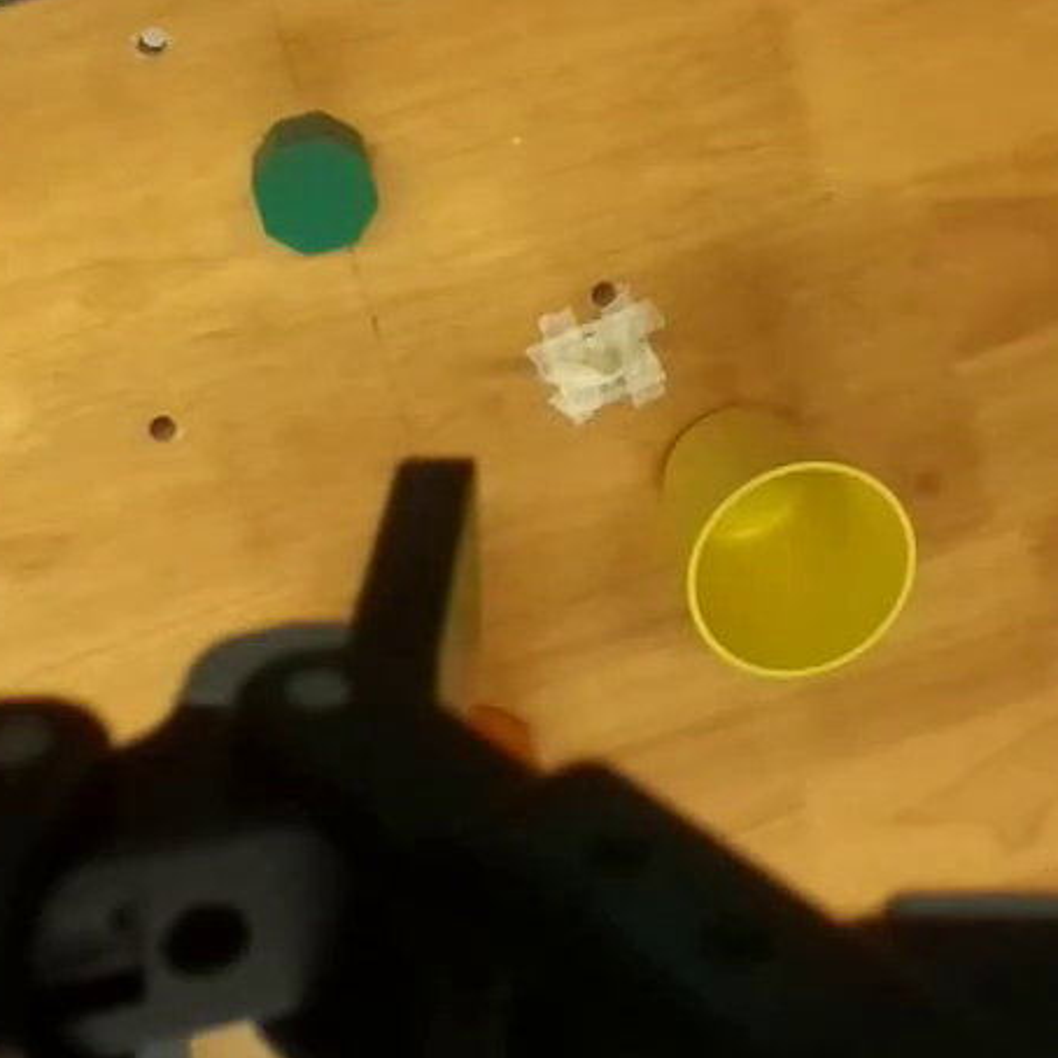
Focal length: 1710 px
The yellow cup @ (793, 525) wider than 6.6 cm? yes
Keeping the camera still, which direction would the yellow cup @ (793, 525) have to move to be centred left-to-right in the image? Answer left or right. left
